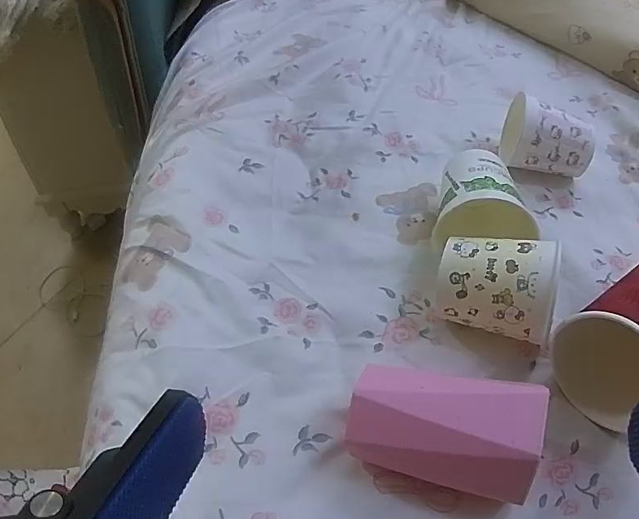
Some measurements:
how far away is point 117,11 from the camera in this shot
17.2 in.

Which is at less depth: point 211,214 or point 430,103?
The nearer one is point 211,214.

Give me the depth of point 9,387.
Close to 33.8 in.

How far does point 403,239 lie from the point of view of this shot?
Roughly 14.5 in from the viewpoint.

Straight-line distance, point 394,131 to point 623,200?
About 8.8 in.

